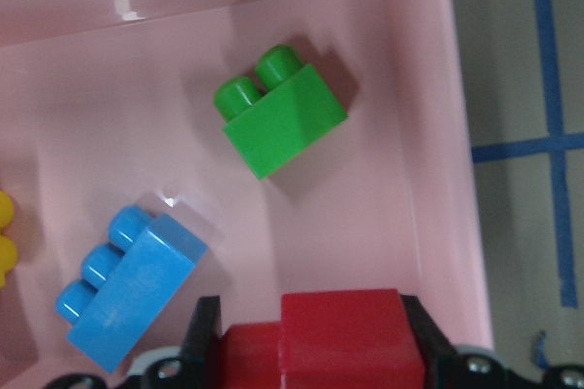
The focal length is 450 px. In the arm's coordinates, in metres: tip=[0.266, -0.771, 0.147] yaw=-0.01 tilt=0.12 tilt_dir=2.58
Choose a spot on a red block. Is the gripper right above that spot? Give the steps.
Red block: pixel (339, 336)
Going straight down, the gripper lands at: (306, 318)
Offset right in the image ≈ 0.011 m
Offset up in the image ≈ 0.008 m (measured in the arm's xy plane; from this camera angle, the point appears below the landing spot)
Image right, in the arm's axes = (cos(yaw), sin(yaw)) = (cos(-0.01), sin(-0.01)) = (1.000, -0.010)
Image up, in the arm's axes = (-sin(yaw), cos(yaw)) = (0.010, 1.000)
Move = offset right · image right + offset up · image up = 0.011 · (1.000, -0.010) + 0.008 · (0.010, 1.000) = (0.011, 0.008) m
New position = tip + move = (0.266, -0.771) + (0.011, 0.008) = (0.277, -0.763) m
Distance to move = √(0.011² + 0.008²) = 0.014 m
Lined up (within 0.02 m)? 0.014 < 0.02, so yes
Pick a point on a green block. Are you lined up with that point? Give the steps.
Green block: pixel (282, 120)
Going straight down, the gripper lands at: (306, 318)
Offset right in the image ≈ -0.016 m
Offset up in the image ≈ 0.072 m
Image right, in the arm's axes = (cos(yaw), sin(yaw)) = (cos(-0.01), sin(-0.01)) = (1.000, -0.010)
Image up, in the arm's axes = (-sin(yaw), cos(yaw)) = (0.010, 1.000)
Move = offset right · image right + offset up · image up = -0.016 · (1.000, -0.010) + 0.072 · (0.010, 1.000) = (-0.015, 0.072) m
New position = tip + move = (0.266, -0.771) + (-0.015, 0.072) = (0.251, -0.699) m
Distance to move = √((-0.015)² + 0.072²) = 0.074 m
Lined up (within 0.02 m)? 0.074 ≥ 0.02, so no
